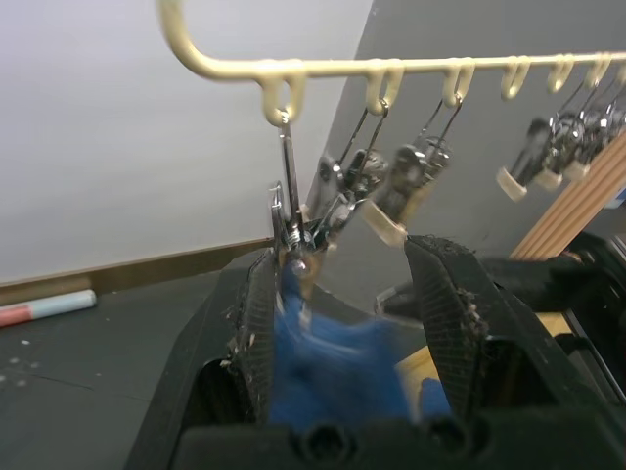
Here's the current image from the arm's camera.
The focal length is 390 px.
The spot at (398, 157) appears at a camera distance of 123 millimetres.
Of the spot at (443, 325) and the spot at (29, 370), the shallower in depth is the spot at (443, 325).
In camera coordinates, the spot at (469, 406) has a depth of 70 millimetres.
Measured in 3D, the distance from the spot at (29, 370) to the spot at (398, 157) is 975 millimetres.
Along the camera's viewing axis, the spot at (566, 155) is 197 millimetres out.
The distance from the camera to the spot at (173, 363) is 65 millimetres.
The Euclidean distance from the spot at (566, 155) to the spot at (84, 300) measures 1022 millimetres.
